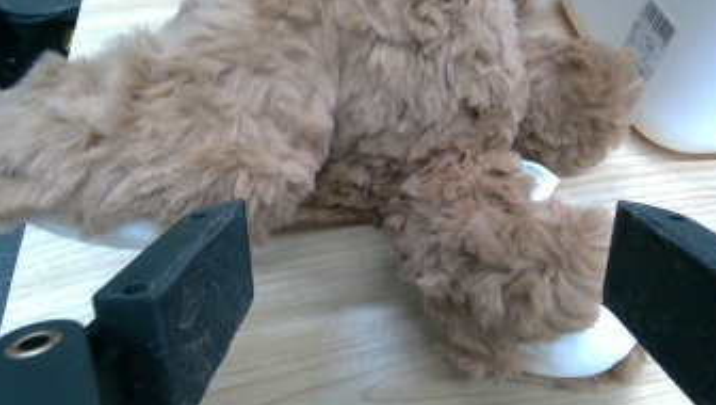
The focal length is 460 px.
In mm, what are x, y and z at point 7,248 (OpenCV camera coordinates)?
(-664, 87, 907)

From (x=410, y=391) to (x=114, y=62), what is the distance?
0.470 ft

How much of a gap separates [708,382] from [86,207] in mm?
123

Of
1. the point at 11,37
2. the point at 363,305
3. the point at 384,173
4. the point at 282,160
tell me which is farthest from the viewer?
the point at 11,37

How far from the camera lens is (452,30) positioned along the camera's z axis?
146 millimetres

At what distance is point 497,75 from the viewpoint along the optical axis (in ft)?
0.533

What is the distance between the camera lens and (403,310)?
0.190 metres

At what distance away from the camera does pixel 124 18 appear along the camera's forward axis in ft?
0.978

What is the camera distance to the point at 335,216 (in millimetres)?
190

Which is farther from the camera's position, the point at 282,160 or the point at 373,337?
the point at 373,337

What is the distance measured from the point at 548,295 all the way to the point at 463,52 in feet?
0.261

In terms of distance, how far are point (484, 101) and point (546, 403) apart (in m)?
0.114

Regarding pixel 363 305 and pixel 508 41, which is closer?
pixel 508 41

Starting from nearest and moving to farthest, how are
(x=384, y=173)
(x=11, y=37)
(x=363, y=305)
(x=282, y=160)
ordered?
(x=282, y=160)
(x=384, y=173)
(x=363, y=305)
(x=11, y=37)

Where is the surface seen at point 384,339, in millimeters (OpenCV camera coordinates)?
(11, 54, 183)

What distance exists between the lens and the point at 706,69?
0.187m

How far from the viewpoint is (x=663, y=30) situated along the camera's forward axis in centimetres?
19.6

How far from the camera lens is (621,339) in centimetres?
14.6

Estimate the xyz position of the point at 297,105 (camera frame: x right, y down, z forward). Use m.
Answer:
(-0.017, -0.027, 0.128)

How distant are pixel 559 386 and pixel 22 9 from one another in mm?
1566

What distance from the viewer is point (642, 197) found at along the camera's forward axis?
0.720 ft

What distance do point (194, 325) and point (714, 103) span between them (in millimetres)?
231

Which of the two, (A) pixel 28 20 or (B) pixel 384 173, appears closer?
(B) pixel 384 173
